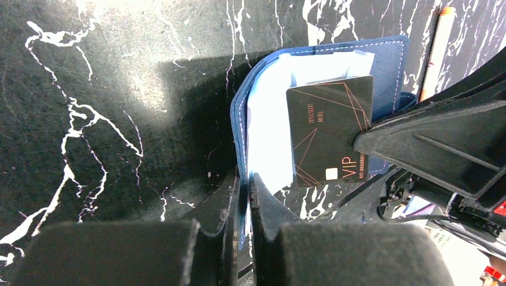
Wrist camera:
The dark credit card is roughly 5.3 centimetres across.
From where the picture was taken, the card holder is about 16.3 centimetres away.
